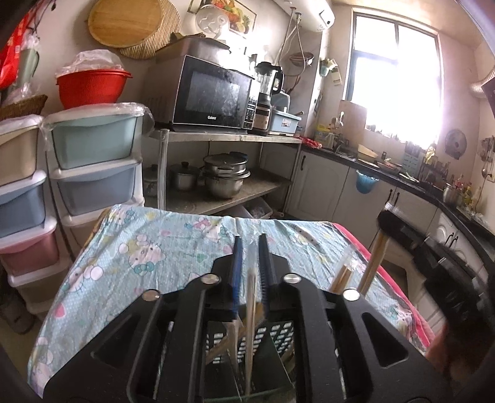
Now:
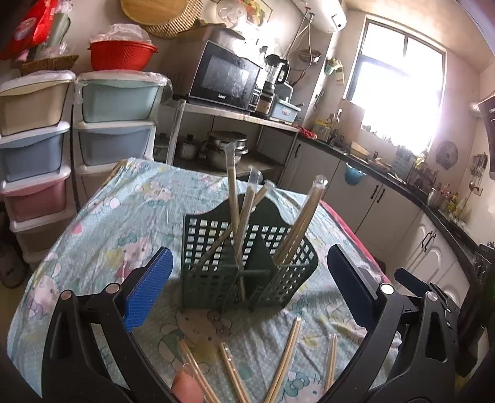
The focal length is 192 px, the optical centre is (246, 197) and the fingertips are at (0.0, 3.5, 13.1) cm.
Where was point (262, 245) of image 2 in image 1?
[271, 345]
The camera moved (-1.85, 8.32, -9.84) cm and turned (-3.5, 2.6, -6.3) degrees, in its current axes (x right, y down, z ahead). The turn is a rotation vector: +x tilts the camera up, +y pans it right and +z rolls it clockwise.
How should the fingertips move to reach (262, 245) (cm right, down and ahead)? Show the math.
Same point in image 1: (271, 345)
Lens distortion: too large to triangulate
Depth by eye ≈ 25.9 cm
Right of the camera = (x − centre x) × depth / focal length = (262 − 246) × 25.9 / 192 = 2.2 cm
Down from the camera = (y − centre y) × depth / focal length = (245 − 197) × 25.9 / 192 = 6.5 cm
From the fingertips = (right, down, depth) − fingertips = (2.2, 6.5, 25.9) − (0.0, 3.5, 13.1) = (2.2, 3.0, 12.8) cm
Would the fingertips close on that exact spot? no
